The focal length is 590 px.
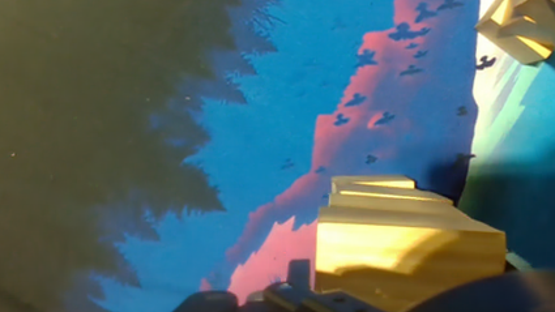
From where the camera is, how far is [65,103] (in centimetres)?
48.4

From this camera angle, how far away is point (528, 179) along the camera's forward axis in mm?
470

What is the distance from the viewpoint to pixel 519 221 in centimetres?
47.2

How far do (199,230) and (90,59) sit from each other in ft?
0.538

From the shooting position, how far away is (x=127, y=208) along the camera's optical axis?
48.6 centimetres

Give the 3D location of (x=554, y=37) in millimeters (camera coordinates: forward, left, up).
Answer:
(370, -177, 76)

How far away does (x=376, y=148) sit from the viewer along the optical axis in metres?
0.474

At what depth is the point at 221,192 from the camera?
0.482 m

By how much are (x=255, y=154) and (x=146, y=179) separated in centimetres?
9.0

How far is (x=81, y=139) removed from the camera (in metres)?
0.485

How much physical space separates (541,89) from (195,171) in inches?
11.27

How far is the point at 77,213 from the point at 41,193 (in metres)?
0.034

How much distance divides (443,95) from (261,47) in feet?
0.497

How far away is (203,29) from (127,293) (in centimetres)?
22.2

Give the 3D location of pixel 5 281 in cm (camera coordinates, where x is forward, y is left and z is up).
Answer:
(49.4, 21.9, -10.1)

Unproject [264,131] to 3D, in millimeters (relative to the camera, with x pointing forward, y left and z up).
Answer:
(478, 11, 20)

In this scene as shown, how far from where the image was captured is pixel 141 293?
489 mm

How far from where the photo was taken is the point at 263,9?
1.551 ft
